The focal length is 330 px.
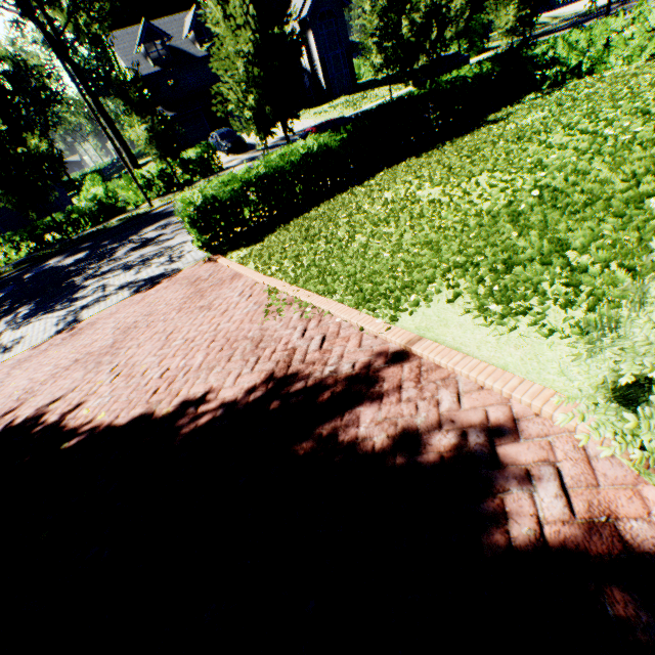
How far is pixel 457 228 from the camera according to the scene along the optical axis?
4953 millimetres

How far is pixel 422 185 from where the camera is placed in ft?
25.4

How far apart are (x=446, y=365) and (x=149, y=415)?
11.3ft

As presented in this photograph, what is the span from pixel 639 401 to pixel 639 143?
4.10m

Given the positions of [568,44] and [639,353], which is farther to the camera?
[568,44]

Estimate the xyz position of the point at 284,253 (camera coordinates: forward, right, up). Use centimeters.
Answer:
(733, -97, 166)

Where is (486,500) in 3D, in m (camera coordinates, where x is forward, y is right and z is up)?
(1.96, 0.95, -1.04)

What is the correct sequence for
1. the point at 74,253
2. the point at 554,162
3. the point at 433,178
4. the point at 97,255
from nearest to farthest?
the point at 554,162 → the point at 433,178 → the point at 97,255 → the point at 74,253

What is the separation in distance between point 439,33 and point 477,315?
49.7 ft

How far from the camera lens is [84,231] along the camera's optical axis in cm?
2077

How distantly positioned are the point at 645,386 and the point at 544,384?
89 centimetres

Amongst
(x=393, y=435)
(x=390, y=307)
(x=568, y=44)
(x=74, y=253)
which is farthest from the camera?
(x=74, y=253)

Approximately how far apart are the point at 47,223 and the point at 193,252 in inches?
631

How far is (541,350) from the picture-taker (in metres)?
2.65

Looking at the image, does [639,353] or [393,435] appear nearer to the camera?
[639,353]

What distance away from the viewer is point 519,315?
3051mm

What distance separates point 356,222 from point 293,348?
164 inches

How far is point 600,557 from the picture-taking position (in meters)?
1.61

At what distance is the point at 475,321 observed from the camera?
10.8 feet

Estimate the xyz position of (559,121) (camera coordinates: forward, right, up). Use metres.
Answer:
(7.90, 5.59, 4.98)

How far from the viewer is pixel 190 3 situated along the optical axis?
58.2 m

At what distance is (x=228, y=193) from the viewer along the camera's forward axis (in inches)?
372

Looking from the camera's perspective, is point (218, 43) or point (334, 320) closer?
point (334, 320)
